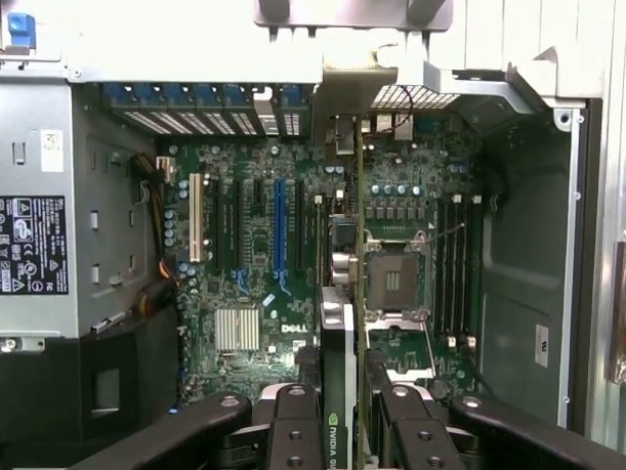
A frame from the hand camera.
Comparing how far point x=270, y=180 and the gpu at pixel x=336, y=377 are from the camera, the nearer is the gpu at pixel x=336, y=377.
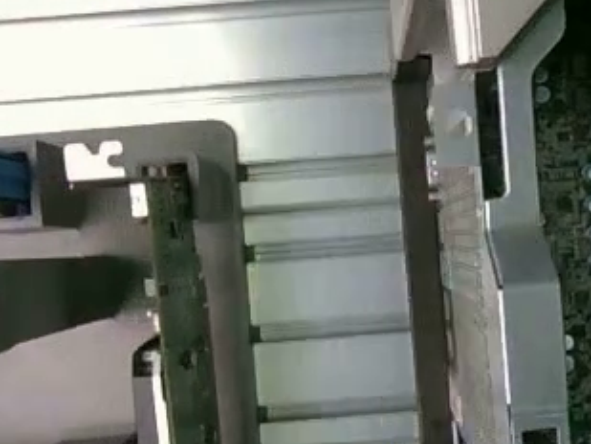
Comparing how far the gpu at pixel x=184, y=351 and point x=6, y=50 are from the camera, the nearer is the gpu at pixel x=184, y=351.
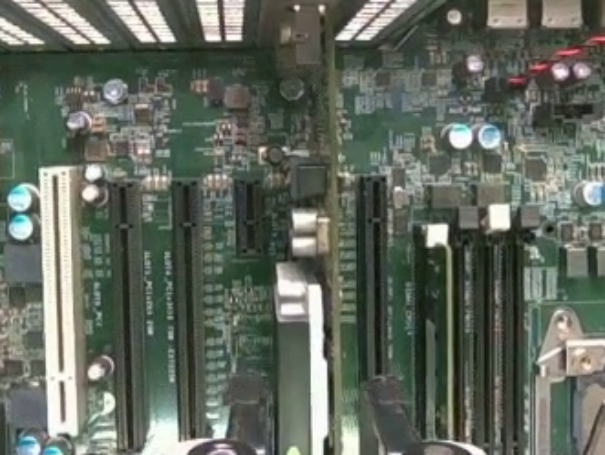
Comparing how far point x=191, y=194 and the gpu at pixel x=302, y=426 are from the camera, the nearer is the gpu at pixel x=302, y=426.
